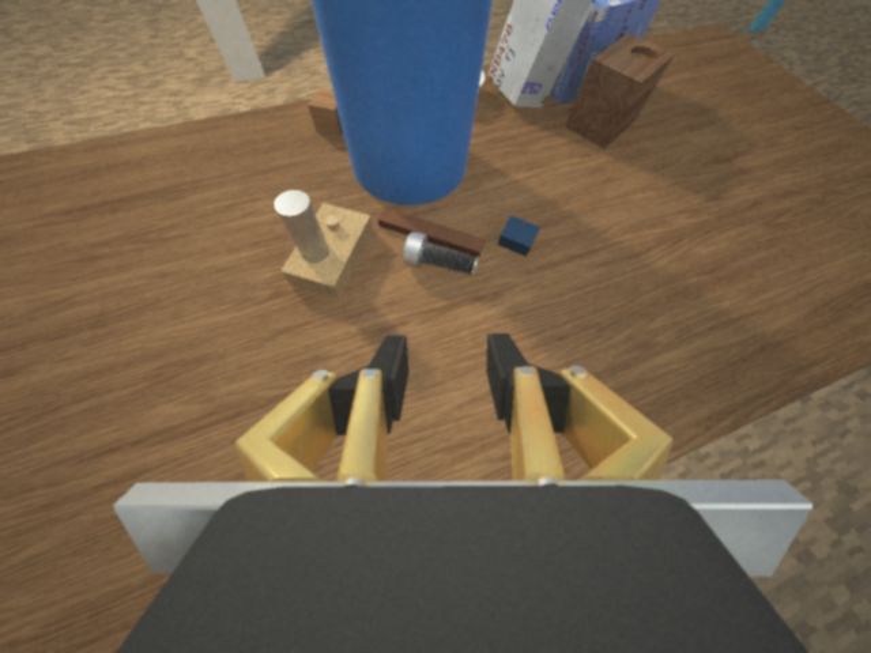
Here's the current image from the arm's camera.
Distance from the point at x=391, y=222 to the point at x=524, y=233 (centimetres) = 13.1
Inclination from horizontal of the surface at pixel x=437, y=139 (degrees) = 89
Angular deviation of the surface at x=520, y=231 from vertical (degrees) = 90
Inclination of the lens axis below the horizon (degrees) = 65
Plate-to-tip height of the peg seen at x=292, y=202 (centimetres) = 5.7
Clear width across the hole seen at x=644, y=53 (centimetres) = 2.9
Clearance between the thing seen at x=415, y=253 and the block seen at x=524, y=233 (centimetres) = 3.7
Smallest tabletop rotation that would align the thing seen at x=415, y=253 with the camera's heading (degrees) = 77
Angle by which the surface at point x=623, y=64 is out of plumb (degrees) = 89
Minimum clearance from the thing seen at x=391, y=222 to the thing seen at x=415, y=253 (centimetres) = 1.0
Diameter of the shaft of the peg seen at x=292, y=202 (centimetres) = 2.5
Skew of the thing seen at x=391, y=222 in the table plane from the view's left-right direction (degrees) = 20
